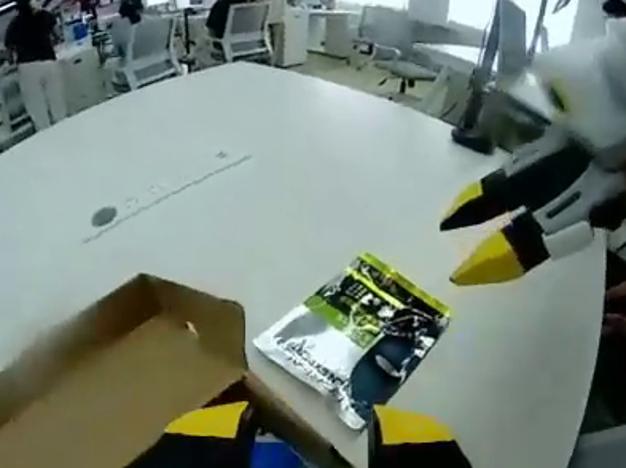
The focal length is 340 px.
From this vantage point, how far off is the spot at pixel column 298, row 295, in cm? 32.5 centimetres
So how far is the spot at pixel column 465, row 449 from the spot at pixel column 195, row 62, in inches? 140.4 inches
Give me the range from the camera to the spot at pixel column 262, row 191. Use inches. 17.8 inches
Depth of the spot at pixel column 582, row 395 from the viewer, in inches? 9.3 inches
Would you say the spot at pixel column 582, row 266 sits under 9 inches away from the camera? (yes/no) No
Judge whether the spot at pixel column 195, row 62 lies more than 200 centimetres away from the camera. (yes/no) Yes
